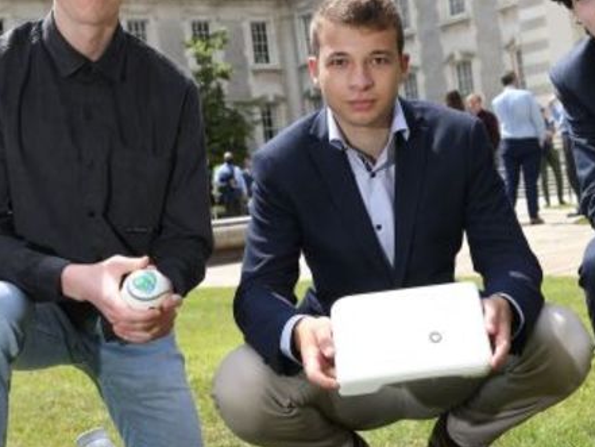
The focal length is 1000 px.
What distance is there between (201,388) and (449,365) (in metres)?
3.36

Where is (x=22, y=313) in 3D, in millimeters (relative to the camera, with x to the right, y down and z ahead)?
(-851, 282, 3146)

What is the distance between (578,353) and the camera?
10.7 feet

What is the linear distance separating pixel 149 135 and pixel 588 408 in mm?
2291

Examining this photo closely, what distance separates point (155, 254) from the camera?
3.55 m

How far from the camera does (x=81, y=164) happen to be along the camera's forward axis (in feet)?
11.3

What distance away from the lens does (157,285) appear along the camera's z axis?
9.56 feet

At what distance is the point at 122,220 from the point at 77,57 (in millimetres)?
578

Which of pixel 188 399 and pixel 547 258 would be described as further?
pixel 547 258

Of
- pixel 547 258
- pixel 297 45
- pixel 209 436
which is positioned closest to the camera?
pixel 209 436

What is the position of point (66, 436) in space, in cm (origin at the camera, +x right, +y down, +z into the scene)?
(-113, 105, 494)

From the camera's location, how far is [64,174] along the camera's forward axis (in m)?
3.42

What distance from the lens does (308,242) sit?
11.6 feet

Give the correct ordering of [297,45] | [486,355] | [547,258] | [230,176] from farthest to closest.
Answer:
[297,45] > [230,176] > [547,258] > [486,355]

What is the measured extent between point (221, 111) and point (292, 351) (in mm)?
38591

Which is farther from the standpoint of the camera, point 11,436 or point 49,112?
point 11,436

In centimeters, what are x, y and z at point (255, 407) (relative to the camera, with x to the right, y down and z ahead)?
(-14, 62, 336)

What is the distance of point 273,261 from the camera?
3454mm

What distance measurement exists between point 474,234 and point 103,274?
1279 mm

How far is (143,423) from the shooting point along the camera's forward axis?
343 centimetres

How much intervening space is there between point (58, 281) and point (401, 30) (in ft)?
4.55

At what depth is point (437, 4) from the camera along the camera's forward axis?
139ft
